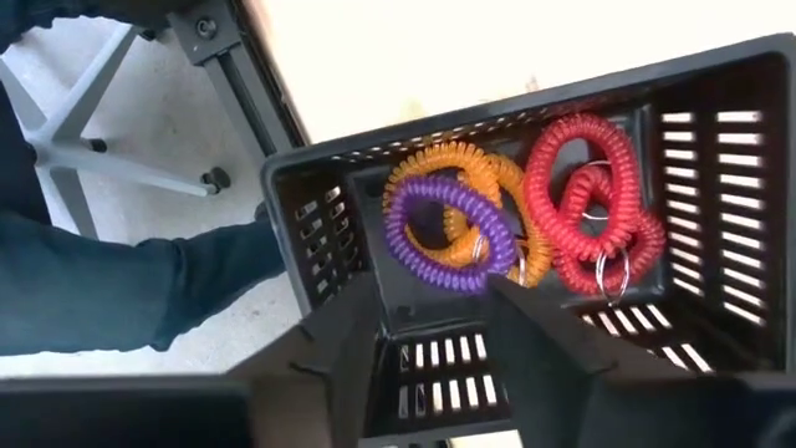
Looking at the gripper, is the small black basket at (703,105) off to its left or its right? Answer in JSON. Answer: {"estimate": "right"}
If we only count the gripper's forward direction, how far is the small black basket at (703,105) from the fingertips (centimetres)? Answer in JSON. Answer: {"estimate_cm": 4.5}
